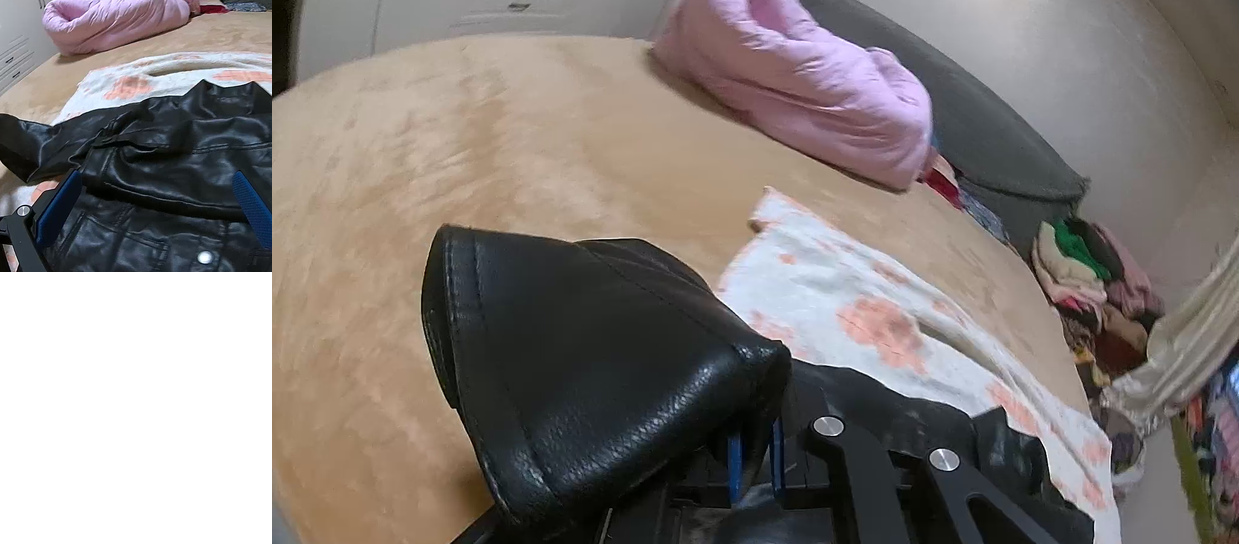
Q: Give the depth of the point at <260, 89> relative to the camera.
1) 58.4 centimetres 2) 30.2 centimetres
A: 2
Q: depth from camera for the black leather jacket at <219, 151>
1) 53.9 centimetres 2) 25.2 centimetres
A: 2
Q: please estimate depth for the rolled pink duvet at <113, 14>
1) 80.9 centimetres 2) 261.2 centimetres 3) 145.4 centimetres 4) 45.1 centimetres
A: 1
Q: So which is further, the tan bed cover at <235, 35> or the sleeve at <37, 142>?
1) the sleeve 2) the tan bed cover
A: 2
Q: If I'm looking through this camera, how far away is the point at <105, 257>?
1) 40.0 centimetres 2) 84.4 centimetres 3) 9.0 centimetres 4) 18.9 centimetres
A: 4
Q: Using depth, how far is the rolled pink duvet at <113, 14> from the black leather jacket at <219, 151>?
1) 132.2 centimetres 2) 88.3 centimetres 3) 59.0 centimetres
A: 2
